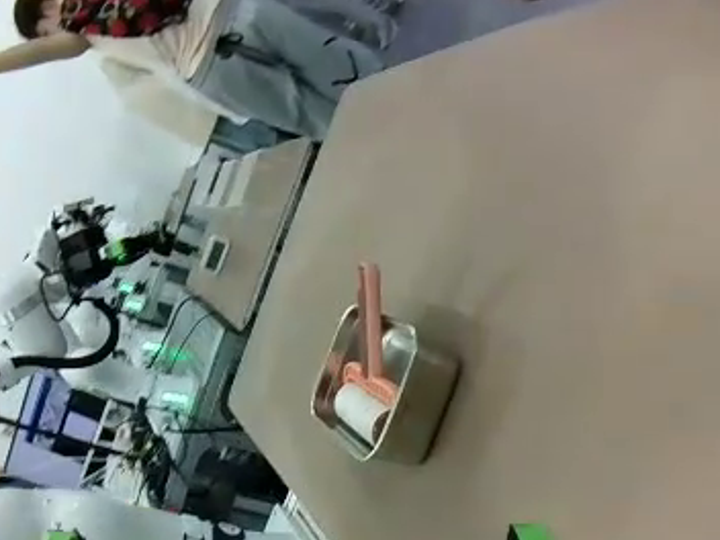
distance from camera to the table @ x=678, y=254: 46.6 centimeters.
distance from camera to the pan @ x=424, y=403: 63.1 centimeters.
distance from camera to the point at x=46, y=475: 295.5 centimeters.
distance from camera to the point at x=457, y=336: 68.0 centimeters.
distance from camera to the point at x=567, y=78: 66.0 centimeters.
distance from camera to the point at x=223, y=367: 219.3 centimeters.
